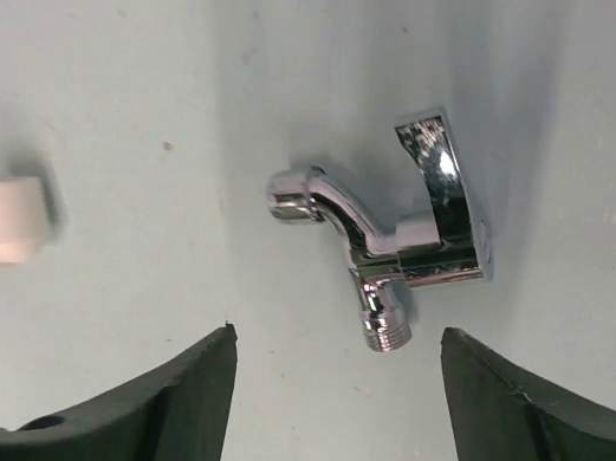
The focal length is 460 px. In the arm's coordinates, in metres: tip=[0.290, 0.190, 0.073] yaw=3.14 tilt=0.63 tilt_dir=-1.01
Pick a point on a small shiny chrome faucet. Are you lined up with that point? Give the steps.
Small shiny chrome faucet: at (441, 246)
Spot straight below the gripper: (376, 295)
Gap right in the picture ≈ 0.025 m
Gap up in the picture ≈ 0.024 m
Picture right, in the arm's axes = (cos(yaw), sin(yaw)) = (cos(3.14), sin(3.14)) = (-1.000, 0.002)
Picture up, in the arm's axes = (-sin(yaw), cos(yaw)) = (-0.002, -1.000)
Move = gap right × picture right + gap up × picture up = 0.025 × (-1.000, 0.002) + 0.024 × (-0.002, -1.000) = (-0.025, -0.024) m
Goal = tip + move = (0.290, 0.190) + (-0.025, -0.024) = (0.265, 0.166) m
Length of the move = √((-0.025)² + (-0.024)²) = 0.035 m
Lined up (within 0.02 m)? 0.035 ≥ 0.02, so no
